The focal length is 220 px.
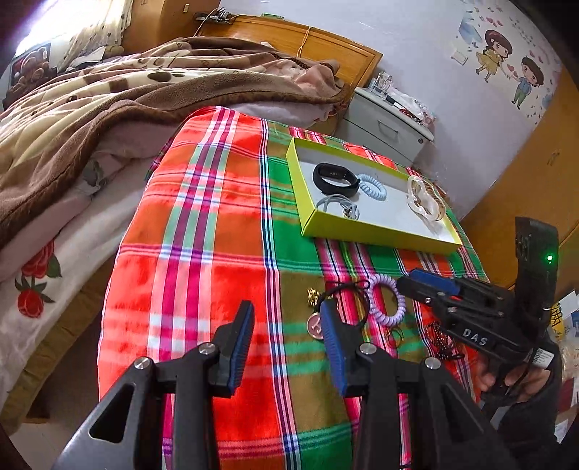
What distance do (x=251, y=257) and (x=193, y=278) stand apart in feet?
0.165

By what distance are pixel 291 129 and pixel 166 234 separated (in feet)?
0.983

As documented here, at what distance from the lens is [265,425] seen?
10.9 centimetres

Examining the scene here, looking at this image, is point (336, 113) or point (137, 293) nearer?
point (137, 293)

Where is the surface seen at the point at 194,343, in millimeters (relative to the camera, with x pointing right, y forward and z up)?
(-59, 126, -61)

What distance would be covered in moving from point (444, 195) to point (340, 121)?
792mm

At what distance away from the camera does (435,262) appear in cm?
27.6

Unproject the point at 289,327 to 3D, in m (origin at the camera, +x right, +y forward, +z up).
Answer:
(0.003, 0.157, -0.058)

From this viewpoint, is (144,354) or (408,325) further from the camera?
(408,325)

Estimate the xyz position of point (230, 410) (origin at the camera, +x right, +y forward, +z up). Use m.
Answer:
(-0.035, 0.109, -0.101)

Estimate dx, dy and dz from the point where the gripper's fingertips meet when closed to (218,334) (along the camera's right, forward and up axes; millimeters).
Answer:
(-30, -40, -4)

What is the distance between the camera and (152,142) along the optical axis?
1.073 feet

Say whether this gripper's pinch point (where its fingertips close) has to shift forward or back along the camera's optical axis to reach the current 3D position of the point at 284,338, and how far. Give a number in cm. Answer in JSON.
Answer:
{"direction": "forward", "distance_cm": 2.1}

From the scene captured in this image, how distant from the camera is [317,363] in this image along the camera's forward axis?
0.147m

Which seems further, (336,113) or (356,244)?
(336,113)

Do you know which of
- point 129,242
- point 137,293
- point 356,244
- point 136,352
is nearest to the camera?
point 136,352

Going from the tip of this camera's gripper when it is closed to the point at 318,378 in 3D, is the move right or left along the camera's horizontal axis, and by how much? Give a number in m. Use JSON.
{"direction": "right", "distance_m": 0.023}

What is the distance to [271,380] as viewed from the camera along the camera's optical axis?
130 mm

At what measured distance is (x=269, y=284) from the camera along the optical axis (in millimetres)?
171

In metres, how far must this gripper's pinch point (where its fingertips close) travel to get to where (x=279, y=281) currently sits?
0.046

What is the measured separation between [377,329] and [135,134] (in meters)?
0.457

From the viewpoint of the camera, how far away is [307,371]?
141 millimetres

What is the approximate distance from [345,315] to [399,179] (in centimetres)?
29.5

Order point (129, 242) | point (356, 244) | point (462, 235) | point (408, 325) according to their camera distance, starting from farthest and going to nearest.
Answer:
point (462, 235) > point (356, 244) > point (408, 325) > point (129, 242)

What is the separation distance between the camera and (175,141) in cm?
24.8

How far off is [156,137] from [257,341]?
397 mm

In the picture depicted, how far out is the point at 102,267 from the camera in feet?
0.906
